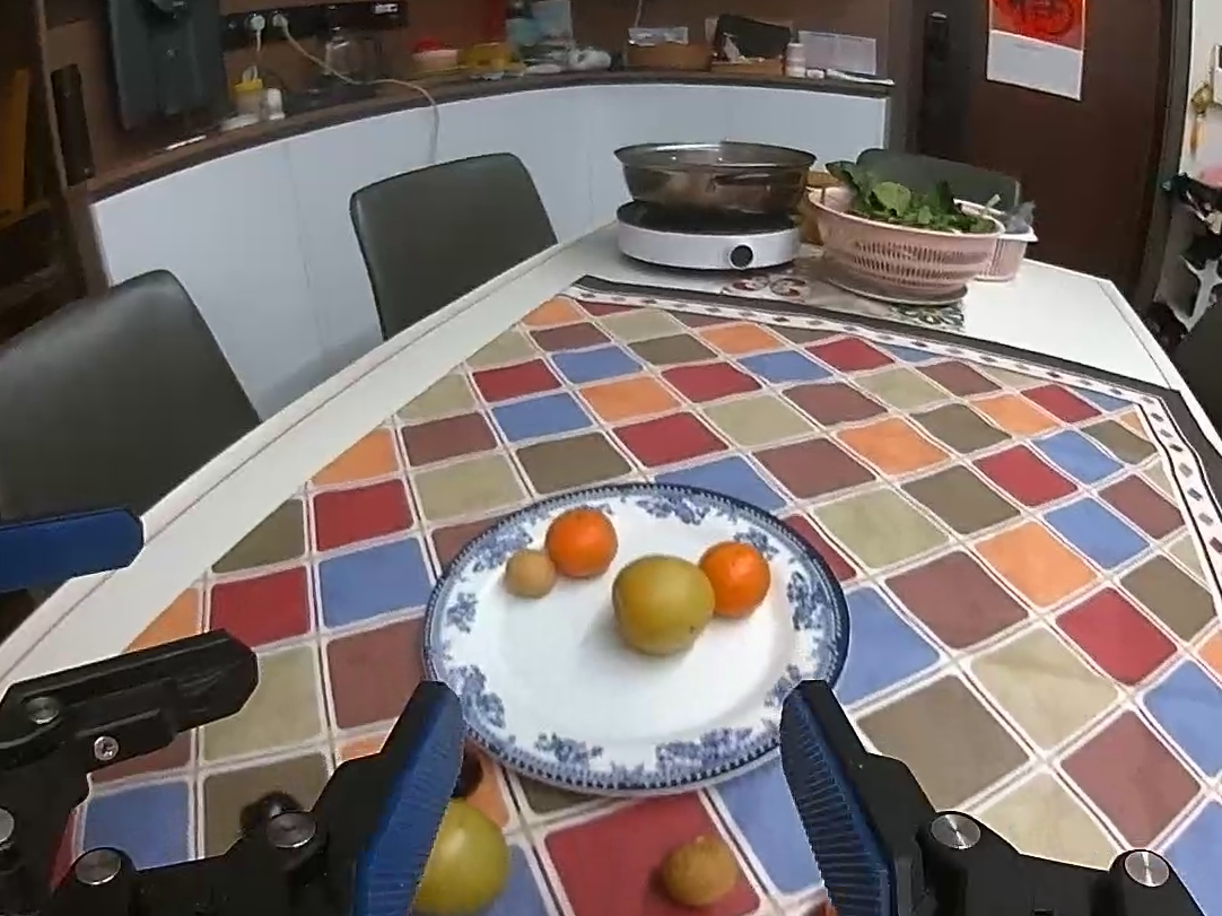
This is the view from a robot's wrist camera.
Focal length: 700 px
> How far away from the viewer does the blue-and-white plate at <557, 700> sit? [centimetres] Round it. Tell me briefly.
About 32 cm from the camera.
> Would a ruler show the large yellow-green fruit at <664, 604> as wider than 10 cm?
no
> Would a 10 cm slot accommodate the blue-and-white plate at <557, 700> widthwise?
no
> Say how far the large yellow-green fruit at <664, 604> is from the blue-and-white plate at <557, 700>. [centimetres] Round it. Answer in a sentence.
They're about 7 cm apart.
